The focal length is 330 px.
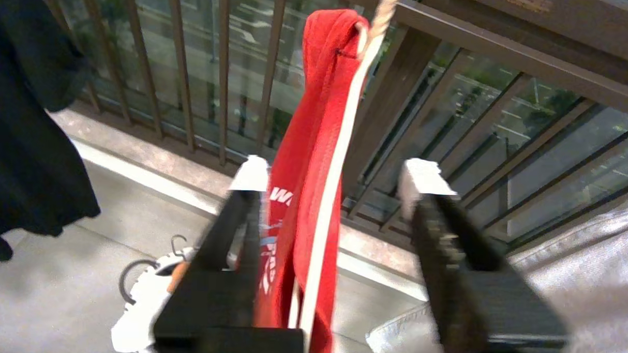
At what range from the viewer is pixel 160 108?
124.7cm

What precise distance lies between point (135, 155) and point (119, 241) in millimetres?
388

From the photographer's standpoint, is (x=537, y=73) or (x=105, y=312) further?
(x=105, y=312)

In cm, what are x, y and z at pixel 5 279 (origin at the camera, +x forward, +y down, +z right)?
(119.9, 37.8, -112.8)

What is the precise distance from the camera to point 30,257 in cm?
125.4

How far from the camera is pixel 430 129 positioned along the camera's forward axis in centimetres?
89.5

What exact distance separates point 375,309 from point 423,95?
953mm

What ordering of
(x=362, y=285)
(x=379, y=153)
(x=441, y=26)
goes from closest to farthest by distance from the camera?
(x=441, y=26), (x=379, y=153), (x=362, y=285)

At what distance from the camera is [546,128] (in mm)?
776

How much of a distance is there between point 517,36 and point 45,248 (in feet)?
5.481

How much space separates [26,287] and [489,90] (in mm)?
1623

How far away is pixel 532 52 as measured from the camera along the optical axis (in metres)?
0.642

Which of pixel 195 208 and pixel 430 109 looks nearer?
pixel 430 109

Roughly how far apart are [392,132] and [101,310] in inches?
47.32

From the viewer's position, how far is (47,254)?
127.6 centimetres

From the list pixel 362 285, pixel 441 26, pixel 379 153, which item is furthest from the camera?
pixel 362 285

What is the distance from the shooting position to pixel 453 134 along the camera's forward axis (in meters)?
0.888

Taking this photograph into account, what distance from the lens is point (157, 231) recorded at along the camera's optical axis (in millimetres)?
1448

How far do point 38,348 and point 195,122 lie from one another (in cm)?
93.2

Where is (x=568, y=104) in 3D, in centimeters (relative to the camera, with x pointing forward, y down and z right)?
(71.6, -15.2, 54.0)

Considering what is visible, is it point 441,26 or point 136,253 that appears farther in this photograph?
point 136,253

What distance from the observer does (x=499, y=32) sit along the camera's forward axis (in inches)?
25.40

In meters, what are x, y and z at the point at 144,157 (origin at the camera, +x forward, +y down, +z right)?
(1.325, -0.076, -0.675)
